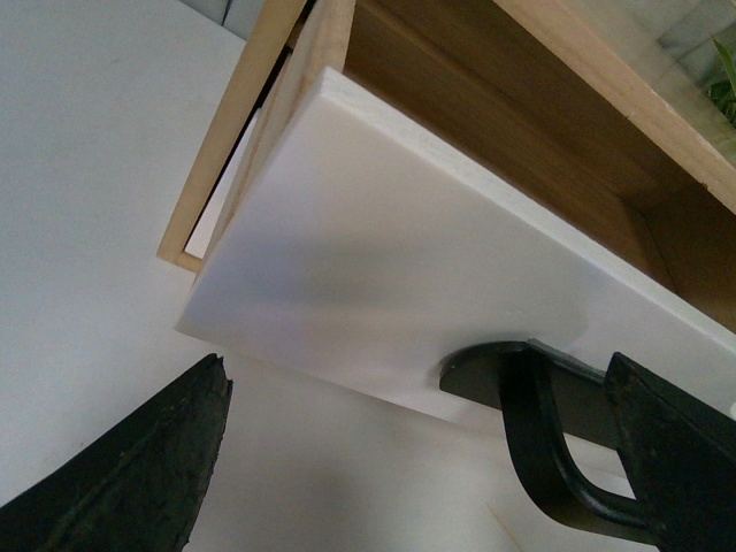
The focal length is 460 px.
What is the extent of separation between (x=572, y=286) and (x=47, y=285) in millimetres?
232

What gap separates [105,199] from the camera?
260mm

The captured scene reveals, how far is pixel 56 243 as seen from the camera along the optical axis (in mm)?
232

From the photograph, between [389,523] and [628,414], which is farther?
[389,523]

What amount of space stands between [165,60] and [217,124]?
0.734ft

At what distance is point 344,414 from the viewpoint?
0.887ft

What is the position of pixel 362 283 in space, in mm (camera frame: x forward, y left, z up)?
(96, 1, 0)

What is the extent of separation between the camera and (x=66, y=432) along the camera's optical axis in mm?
192

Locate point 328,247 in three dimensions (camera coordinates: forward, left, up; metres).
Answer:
(0.088, 0.007, 0.007)

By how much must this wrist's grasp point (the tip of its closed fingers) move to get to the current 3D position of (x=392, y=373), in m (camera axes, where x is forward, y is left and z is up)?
(0.025, 0.003, -0.007)

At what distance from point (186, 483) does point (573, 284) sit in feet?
0.287

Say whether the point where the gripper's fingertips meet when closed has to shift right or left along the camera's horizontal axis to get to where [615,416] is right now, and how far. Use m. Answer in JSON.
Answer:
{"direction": "right", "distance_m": 0.042}

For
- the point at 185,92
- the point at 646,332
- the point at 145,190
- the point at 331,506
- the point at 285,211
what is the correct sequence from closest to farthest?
the point at 285,211 < the point at 646,332 < the point at 331,506 < the point at 145,190 < the point at 185,92

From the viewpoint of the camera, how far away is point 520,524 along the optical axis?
0.973 feet

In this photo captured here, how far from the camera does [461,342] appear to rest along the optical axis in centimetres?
11.6

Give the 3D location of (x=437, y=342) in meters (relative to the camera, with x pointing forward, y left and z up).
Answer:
(0.115, -0.018, -0.015)

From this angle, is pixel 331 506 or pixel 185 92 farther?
pixel 185 92

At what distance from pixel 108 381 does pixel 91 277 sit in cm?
5.6

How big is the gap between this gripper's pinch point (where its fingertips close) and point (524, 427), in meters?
0.035

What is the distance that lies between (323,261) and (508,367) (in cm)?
5.7

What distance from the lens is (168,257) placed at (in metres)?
0.255

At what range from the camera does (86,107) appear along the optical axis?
0.289 meters

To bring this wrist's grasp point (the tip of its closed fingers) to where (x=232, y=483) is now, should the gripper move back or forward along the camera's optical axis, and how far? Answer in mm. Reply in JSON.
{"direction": "forward", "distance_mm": 114}

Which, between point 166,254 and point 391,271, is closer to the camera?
point 391,271

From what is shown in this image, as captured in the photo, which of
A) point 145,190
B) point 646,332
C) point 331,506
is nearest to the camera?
point 646,332

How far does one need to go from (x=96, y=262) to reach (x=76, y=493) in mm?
206

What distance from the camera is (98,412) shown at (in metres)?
0.202
